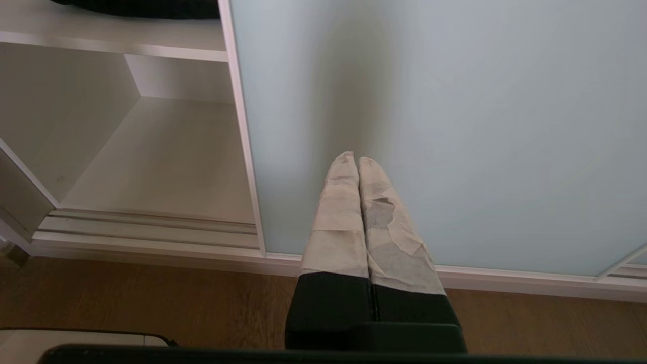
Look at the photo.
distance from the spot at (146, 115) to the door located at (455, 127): 106.0 centimetres
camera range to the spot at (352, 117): 48.6 centimetres
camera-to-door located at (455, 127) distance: 48.6 centimetres
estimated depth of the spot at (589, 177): 55.2 centimetres
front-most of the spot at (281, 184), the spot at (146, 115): The spot at (281, 184)
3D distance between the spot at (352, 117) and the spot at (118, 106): 94.6 centimetres
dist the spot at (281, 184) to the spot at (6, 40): 49.4 centimetres
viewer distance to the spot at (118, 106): 106.9 centimetres
